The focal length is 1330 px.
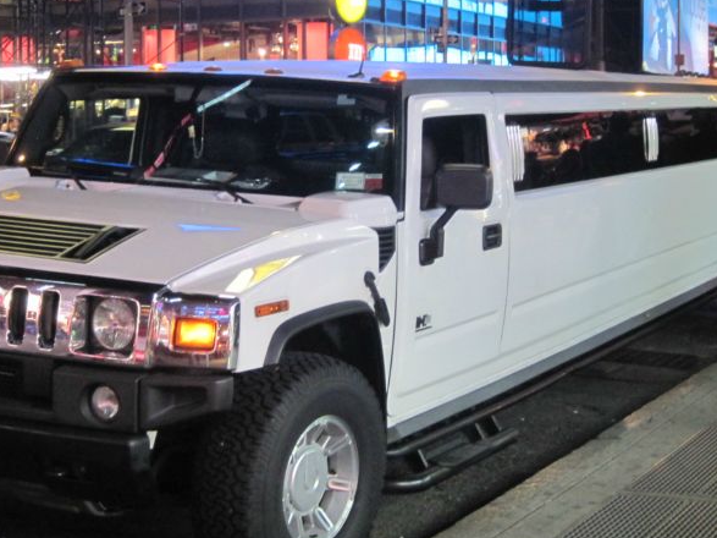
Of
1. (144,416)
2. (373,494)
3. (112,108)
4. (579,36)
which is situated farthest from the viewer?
(579,36)

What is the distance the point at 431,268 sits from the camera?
5.77 meters

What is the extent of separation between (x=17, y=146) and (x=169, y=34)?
44.7m

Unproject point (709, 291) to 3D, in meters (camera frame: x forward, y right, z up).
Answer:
(10.19, 2.67, -0.17)

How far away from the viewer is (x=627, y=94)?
8.30 m

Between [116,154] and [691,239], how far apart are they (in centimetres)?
495

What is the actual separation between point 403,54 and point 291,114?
143 feet

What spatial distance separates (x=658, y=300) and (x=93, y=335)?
532 cm

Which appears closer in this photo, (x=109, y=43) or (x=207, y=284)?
(x=207, y=284)

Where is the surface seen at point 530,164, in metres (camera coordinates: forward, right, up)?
(6.79, 0.88, 0.53)

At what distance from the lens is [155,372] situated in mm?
4499

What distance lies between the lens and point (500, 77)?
22.3 ft

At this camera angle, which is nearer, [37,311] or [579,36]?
[37,311]

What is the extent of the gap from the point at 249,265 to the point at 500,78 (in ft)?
8.34

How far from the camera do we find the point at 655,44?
258 ft

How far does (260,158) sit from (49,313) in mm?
1478

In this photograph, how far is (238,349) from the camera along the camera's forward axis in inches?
178

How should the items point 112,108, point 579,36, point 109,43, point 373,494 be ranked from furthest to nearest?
point 579,36 > point 109,43 > point 112,108 > point 373,494

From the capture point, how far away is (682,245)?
9391 millimetres

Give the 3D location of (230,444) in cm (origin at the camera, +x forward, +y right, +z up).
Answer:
(462, -45, -61)

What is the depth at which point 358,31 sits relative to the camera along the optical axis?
3802 centimetres

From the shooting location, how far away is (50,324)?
4.62 meters

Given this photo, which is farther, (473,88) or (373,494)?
(473,88)
